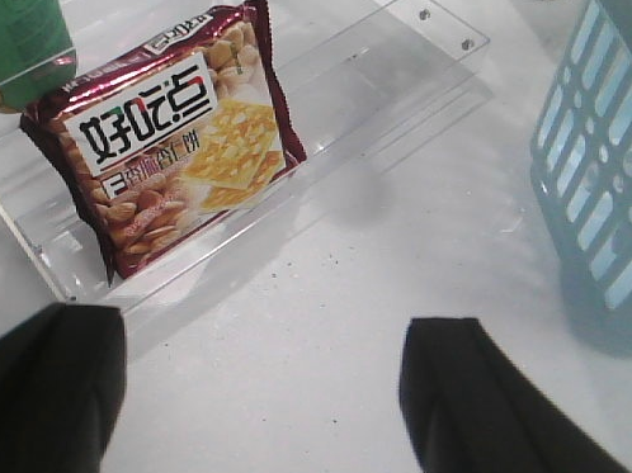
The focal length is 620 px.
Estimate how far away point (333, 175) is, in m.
0.430
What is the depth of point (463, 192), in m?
0.420
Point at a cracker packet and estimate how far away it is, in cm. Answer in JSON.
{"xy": [169, 137], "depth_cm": 33.3}
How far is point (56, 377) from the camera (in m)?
0.091
